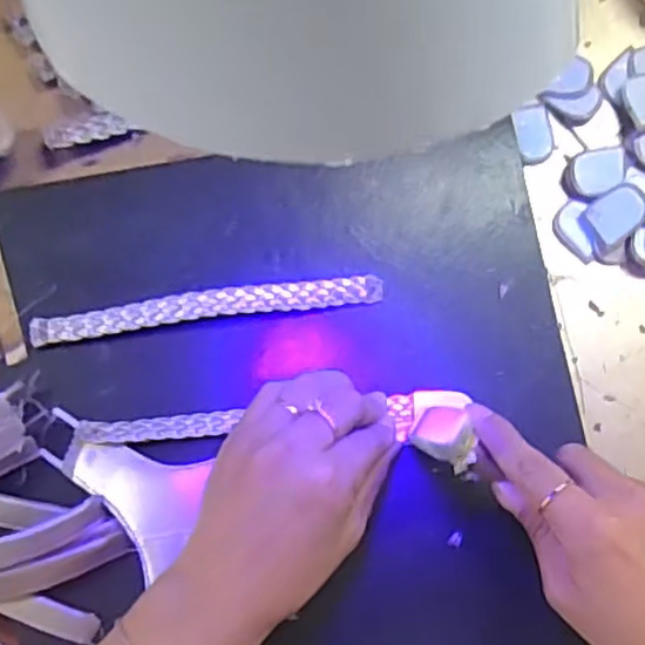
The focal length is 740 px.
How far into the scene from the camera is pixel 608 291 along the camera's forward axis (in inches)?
16.63

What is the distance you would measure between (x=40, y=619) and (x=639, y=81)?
1.413 ft

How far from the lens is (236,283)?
1.280 feet

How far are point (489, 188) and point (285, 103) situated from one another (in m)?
0.30

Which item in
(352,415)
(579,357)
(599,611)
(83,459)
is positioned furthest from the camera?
(579,357)

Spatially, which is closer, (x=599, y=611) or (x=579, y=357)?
(x=599, y=611)

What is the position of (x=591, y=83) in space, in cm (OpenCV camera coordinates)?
(15.5, -13.1, 44.3)

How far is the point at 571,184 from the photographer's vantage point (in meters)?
0.43

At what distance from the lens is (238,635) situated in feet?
0.99

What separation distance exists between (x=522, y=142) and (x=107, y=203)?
225 mm

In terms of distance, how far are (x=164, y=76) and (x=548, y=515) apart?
239 mm

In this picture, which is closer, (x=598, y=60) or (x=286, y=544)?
(x=286, y=544)

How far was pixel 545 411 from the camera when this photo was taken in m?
0.38

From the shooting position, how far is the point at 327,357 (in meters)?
0.39

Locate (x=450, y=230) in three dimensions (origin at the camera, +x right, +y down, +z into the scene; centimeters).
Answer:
(7.0, -4.6, 40.4)

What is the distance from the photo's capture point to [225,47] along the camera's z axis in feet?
0.41

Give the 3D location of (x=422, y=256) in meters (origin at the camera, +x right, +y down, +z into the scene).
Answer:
(0.055, -0.032, 0.401)

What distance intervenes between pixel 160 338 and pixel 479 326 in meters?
0.16

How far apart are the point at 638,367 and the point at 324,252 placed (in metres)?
0.19

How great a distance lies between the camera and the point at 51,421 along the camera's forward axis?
37.5 cm

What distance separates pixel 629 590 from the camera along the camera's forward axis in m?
0.28

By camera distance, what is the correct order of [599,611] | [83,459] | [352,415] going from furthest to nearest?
1. [83,459]
2. [352,415]
3. [599,611]

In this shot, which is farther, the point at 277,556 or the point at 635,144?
the point at 635,144
